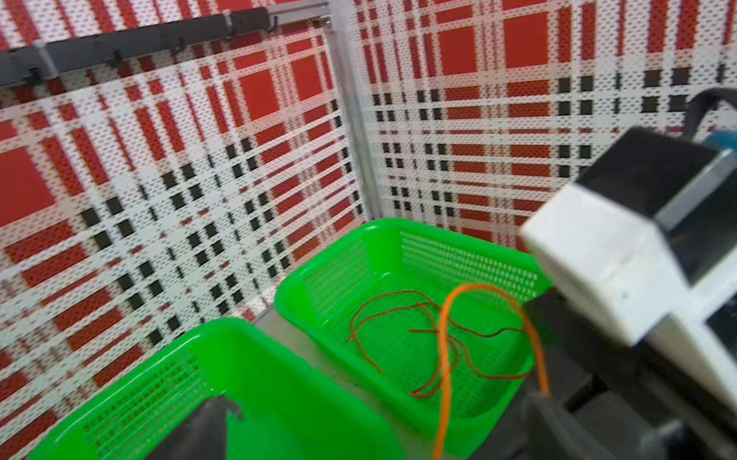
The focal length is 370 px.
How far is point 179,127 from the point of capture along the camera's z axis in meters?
0.568

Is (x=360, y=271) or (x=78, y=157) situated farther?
(x=360, y=271)

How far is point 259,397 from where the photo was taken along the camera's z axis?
52.6 centimetres

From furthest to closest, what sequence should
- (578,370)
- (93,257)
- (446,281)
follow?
1. (446,281)
2. (93,257)
3. (578,370)

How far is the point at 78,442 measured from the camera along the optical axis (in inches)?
17.80

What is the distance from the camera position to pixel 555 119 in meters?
0.599

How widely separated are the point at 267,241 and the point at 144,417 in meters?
0.328

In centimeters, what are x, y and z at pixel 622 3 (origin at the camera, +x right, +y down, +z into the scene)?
(33.9, -28.3, 47.8)

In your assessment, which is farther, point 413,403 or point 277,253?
point 277,253

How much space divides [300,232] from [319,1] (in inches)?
16.83

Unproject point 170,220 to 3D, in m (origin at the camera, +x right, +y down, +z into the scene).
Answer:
(-0.306, -0.016, 0.588)

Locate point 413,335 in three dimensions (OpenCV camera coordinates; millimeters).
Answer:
(68, 145, 569)

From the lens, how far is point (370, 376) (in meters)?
0.408

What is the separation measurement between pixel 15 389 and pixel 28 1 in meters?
0.430

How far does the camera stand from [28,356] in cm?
48.3

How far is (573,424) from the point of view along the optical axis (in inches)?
3.23

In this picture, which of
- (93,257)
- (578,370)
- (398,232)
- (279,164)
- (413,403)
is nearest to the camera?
(578,370)

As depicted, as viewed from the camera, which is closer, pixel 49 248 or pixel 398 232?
pixel 49 248

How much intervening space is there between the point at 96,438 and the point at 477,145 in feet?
2.281

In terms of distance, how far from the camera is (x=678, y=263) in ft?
0.293

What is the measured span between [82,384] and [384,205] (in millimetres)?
636

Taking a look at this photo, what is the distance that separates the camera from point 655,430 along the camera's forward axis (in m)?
0.124

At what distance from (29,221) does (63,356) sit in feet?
0.579
